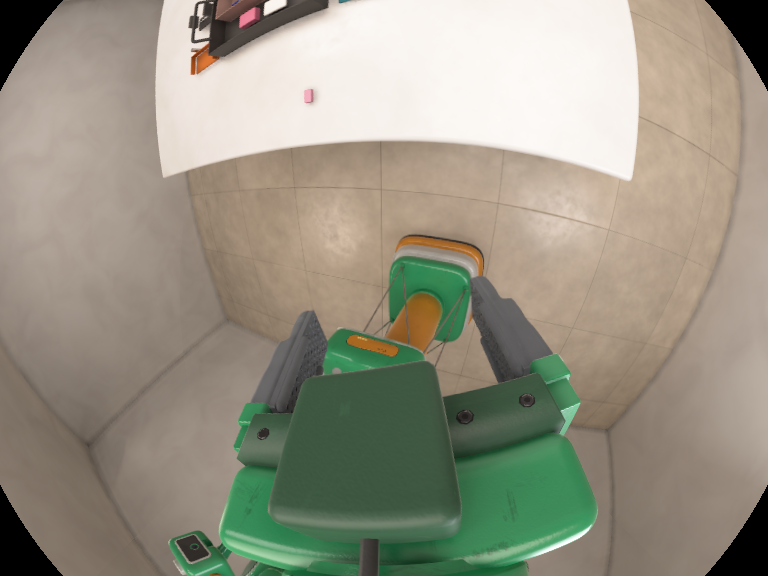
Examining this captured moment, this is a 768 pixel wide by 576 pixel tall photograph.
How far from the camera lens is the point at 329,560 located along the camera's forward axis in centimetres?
3.2

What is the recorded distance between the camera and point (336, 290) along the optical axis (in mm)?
1793

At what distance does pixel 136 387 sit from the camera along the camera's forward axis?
5.366 ft

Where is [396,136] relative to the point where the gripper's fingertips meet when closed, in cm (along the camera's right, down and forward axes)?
(1.9, -32.1, 30.5)

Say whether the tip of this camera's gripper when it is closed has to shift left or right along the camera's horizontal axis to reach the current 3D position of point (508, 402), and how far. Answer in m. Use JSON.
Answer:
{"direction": "right", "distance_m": 0.027}

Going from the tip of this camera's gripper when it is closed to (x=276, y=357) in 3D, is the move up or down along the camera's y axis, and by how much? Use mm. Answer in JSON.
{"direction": "down", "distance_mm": 19}

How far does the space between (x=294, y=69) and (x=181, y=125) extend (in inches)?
25.06

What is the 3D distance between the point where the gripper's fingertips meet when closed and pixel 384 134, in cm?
45.3

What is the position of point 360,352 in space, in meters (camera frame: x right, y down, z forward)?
(-0.065, 0.180, 0.707)

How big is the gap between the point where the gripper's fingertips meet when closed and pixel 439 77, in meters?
0.47

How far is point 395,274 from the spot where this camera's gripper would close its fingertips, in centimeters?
102.0

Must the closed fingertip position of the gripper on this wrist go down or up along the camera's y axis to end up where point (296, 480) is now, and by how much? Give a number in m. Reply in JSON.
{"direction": "down", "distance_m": 0.016}

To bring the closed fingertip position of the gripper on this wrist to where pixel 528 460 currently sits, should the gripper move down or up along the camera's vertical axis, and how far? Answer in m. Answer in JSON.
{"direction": "down", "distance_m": 0.023}

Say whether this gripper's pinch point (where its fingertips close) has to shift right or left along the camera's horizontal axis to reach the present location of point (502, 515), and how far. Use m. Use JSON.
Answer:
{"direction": "right", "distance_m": 0.018}

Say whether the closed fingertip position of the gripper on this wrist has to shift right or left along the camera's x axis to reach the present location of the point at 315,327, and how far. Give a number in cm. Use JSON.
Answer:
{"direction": "left", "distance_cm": 4.8}

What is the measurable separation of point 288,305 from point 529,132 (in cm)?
210.4

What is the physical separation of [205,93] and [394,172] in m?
0.95

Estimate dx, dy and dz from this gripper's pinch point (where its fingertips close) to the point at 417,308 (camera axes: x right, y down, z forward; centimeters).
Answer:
(12.7, 6.6, 86.8)

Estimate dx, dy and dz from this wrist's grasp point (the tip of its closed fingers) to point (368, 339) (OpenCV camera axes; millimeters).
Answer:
(-52, 135, 594)

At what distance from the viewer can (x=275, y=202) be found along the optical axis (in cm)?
162.6
